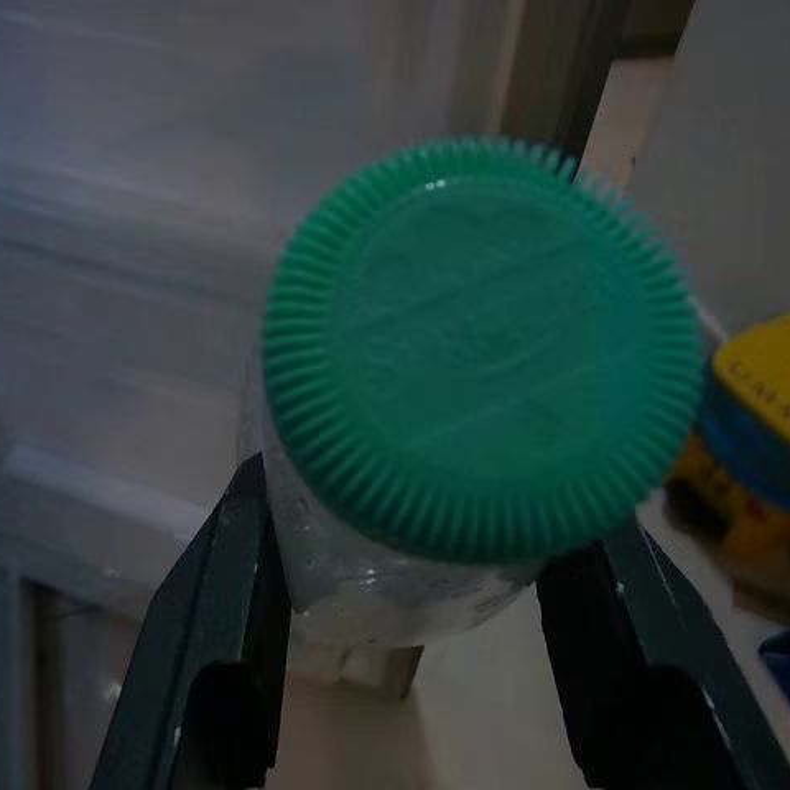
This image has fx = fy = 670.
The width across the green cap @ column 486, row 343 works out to 4.0 centimetres.
